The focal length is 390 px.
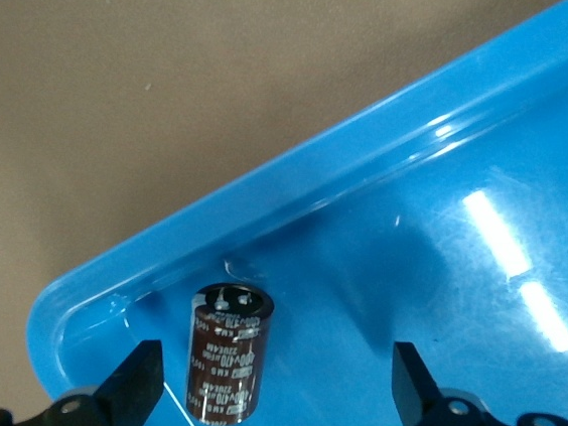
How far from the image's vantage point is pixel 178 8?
5.50 inches

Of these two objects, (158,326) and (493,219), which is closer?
(493,219)

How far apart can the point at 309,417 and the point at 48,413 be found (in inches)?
4.12

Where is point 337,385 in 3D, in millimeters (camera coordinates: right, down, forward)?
(23, 73, 163)

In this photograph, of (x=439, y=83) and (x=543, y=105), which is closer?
(x=439, y=83)

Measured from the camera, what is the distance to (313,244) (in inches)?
5.87

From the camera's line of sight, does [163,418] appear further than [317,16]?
Yes

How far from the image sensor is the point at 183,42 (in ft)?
0.467

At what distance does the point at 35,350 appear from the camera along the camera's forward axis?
151mm

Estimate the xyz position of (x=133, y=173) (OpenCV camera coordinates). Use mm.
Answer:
(-60, -16, 159)

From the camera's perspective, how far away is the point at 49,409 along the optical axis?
4.21 inches

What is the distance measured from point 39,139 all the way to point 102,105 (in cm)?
3.3

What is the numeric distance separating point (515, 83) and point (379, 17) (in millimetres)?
52

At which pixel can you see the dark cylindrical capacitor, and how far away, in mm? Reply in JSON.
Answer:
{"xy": [230, 352], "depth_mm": 137}

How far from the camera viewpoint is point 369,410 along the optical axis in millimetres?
163

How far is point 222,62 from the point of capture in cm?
14.1

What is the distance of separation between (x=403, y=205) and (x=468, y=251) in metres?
0.029

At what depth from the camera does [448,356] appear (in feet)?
0.490
